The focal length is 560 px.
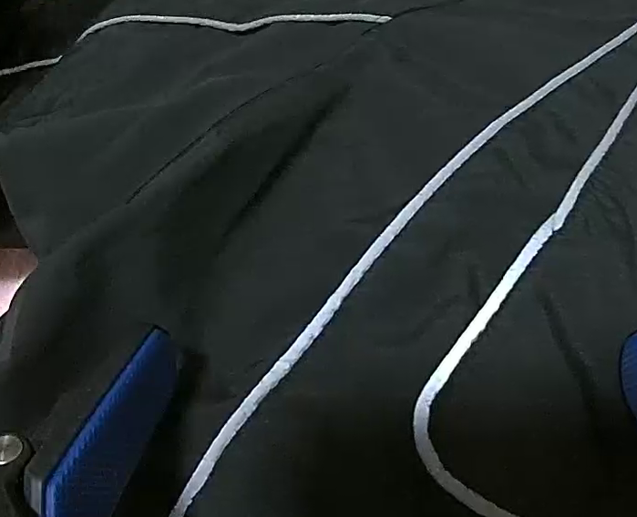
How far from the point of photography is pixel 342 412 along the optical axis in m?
0.114

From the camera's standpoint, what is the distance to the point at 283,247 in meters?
0.143

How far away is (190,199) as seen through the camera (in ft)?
0.481

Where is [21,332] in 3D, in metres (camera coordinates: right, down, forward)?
(-0.077, 0.021, 0.130)

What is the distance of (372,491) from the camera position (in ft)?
0.338

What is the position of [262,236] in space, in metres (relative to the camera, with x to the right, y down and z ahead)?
(-0.015, -0.006, 0.147)

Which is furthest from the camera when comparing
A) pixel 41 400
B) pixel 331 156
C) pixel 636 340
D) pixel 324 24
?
pixel 324 24

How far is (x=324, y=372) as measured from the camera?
0.120m

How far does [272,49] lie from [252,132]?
4.4 centimetres

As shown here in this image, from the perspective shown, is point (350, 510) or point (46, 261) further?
point (46, 261)

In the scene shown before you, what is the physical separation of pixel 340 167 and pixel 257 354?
0.190ft

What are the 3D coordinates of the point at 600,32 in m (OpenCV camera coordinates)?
(0.094, -0.074, 0.159)

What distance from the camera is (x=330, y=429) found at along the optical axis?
0.369ft

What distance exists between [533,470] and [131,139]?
138mm

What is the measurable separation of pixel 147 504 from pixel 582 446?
91 millimetres

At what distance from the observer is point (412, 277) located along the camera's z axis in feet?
0.421

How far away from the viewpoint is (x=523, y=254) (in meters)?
0.124

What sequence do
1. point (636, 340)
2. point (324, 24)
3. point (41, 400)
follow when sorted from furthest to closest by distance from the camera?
point (324, 24) → point (41, 400) → point (636, 340)

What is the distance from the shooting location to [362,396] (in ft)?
0.377

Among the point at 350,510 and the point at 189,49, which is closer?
the point at 350,510

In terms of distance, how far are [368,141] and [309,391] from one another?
75mm

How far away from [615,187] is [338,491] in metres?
0.099
